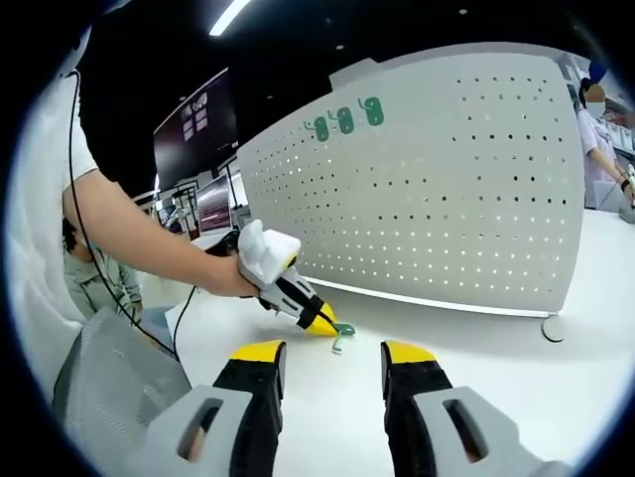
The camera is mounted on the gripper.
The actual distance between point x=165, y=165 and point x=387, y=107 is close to 102cm.
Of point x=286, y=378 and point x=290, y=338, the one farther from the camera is point x=290, y=338.
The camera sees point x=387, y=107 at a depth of 24cm.
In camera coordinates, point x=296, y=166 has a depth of 39cm.
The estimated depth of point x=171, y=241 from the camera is 23cm.
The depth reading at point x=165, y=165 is 73cm.
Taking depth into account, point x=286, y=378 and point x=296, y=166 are 37cm apart.
